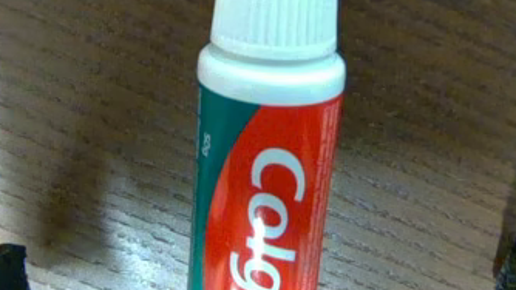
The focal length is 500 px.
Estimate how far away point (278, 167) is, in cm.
6.9
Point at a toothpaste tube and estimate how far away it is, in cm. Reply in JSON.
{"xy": [271, 67], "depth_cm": 6.7}
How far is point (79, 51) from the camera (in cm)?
8.8
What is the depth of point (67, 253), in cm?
10.1
